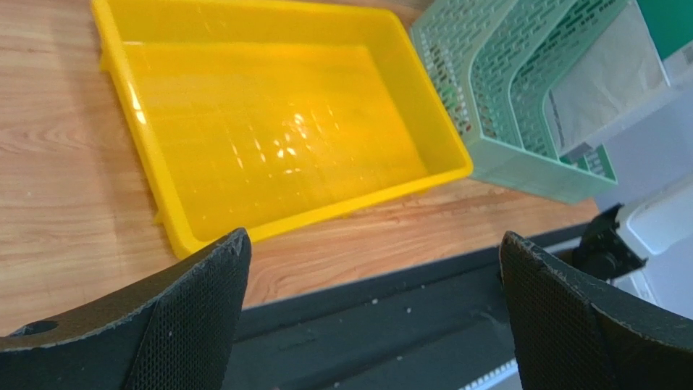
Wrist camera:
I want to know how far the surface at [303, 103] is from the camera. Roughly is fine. around 22 inches
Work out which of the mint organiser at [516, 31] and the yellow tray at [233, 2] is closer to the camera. the yellow tray
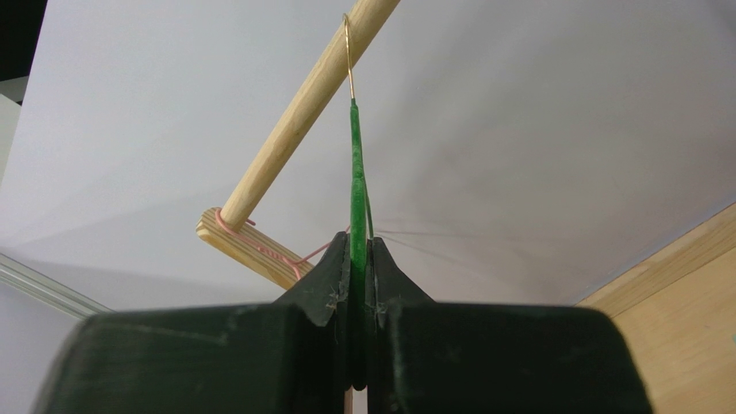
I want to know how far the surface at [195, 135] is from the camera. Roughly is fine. around 23 inches
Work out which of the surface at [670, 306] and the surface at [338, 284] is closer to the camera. the surface at [338, 284]
